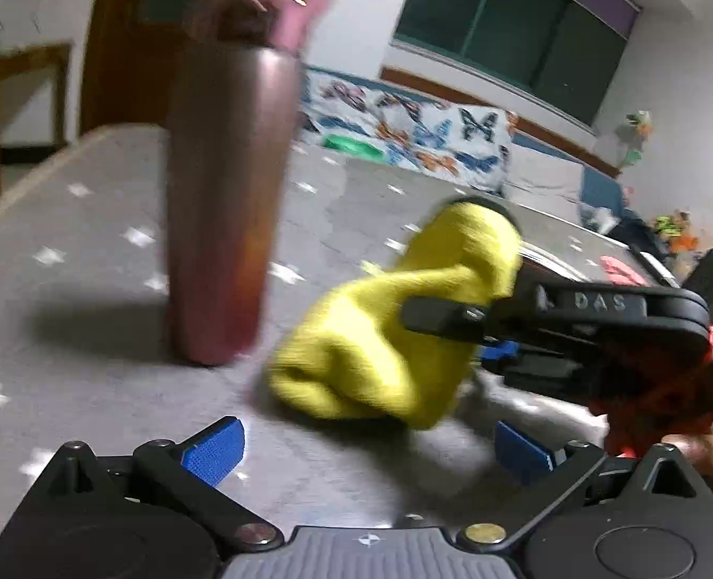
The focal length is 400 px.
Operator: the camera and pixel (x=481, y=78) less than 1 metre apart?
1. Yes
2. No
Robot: 2.
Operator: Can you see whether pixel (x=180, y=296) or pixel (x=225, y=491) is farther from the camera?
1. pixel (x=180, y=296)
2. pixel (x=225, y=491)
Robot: 1.
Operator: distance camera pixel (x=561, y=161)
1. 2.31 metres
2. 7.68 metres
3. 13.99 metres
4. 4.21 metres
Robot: 1.
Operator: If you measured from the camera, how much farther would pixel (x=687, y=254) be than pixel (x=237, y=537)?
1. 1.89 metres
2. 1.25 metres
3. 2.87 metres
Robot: 1.
